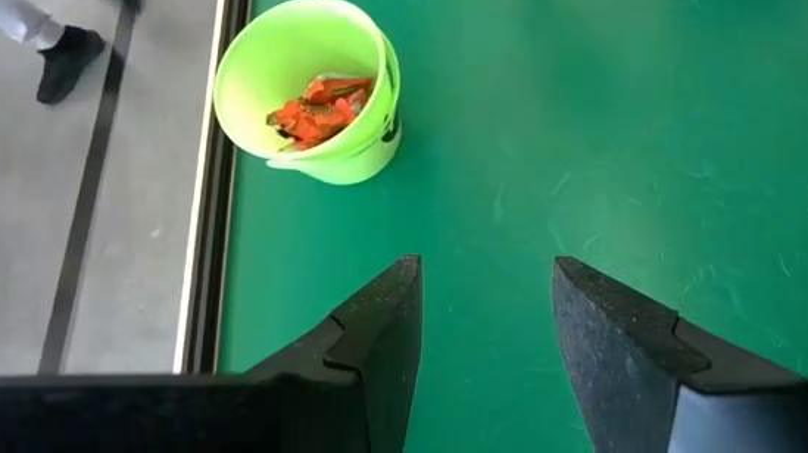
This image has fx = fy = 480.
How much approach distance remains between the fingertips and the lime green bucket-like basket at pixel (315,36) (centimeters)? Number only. 35.8
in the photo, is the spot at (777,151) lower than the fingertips no
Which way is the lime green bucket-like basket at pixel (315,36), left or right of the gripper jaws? left
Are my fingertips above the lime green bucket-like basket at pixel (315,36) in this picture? no
